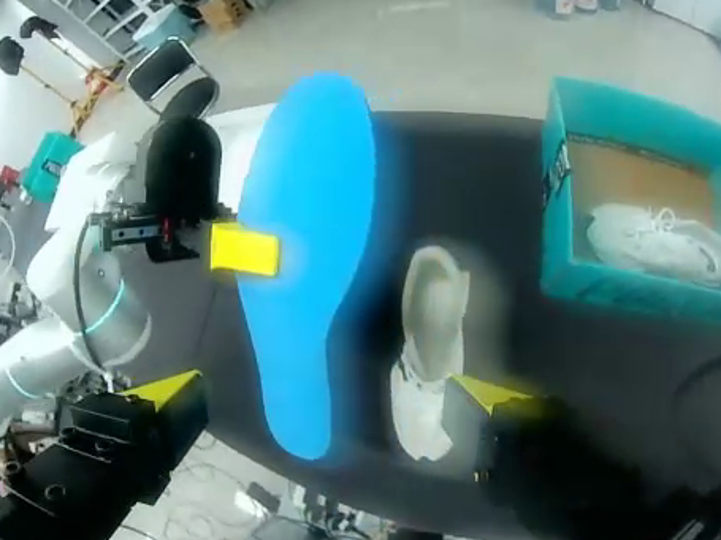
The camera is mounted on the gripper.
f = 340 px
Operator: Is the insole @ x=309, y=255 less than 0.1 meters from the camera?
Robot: no
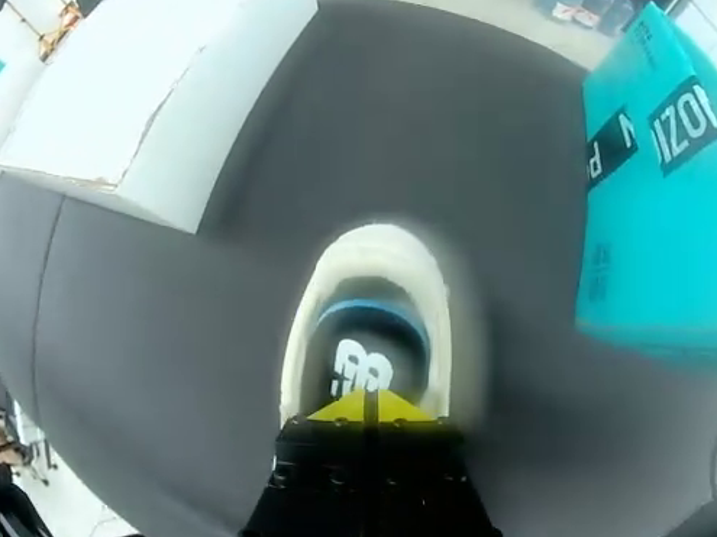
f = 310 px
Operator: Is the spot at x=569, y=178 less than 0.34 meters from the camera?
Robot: yes
